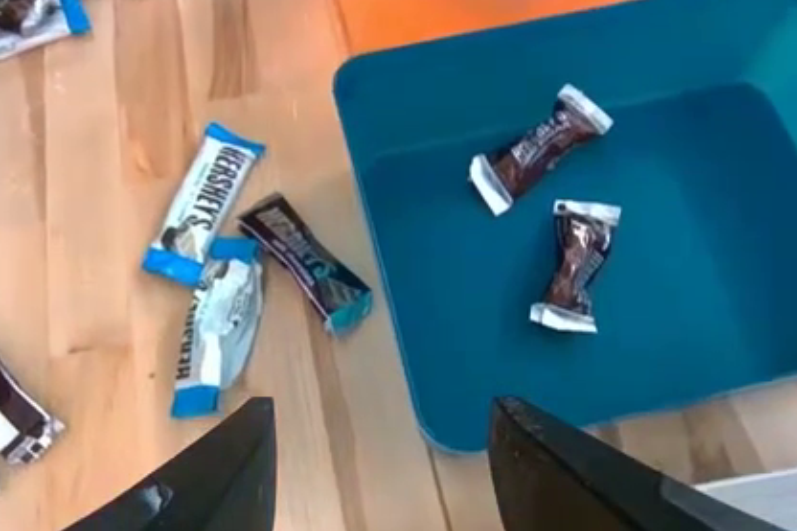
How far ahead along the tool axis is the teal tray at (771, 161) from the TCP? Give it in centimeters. ~24.2 cm
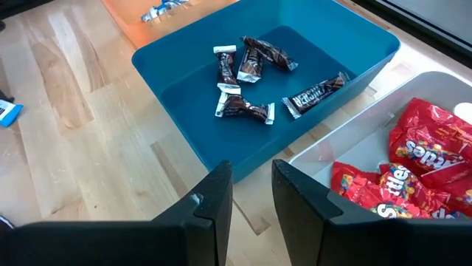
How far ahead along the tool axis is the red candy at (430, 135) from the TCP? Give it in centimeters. ~12.0 cm
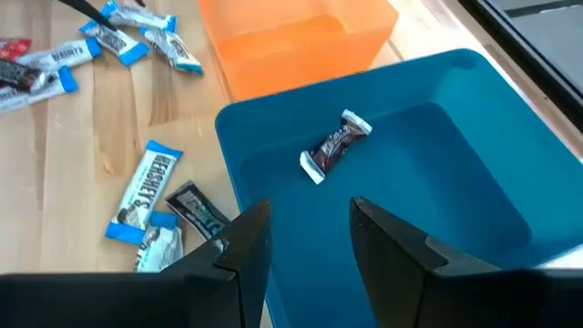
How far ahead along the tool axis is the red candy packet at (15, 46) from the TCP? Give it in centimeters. ~27.2 cm
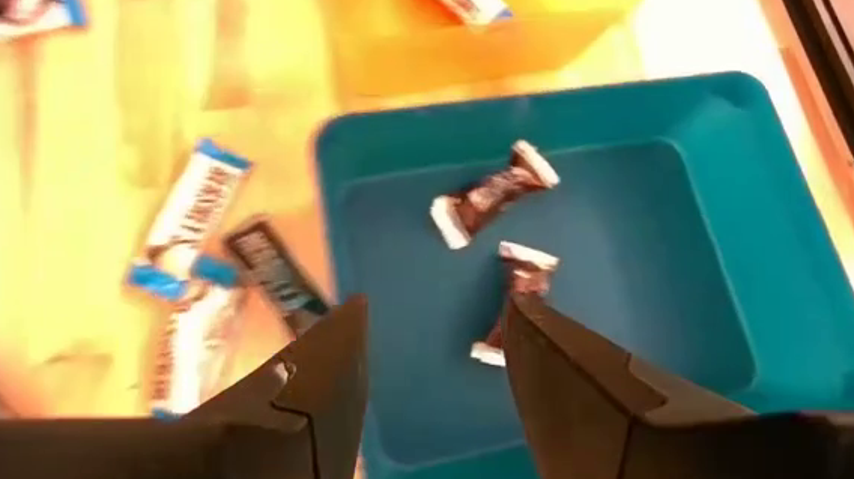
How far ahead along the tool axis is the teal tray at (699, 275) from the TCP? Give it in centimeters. ~18.2 cm
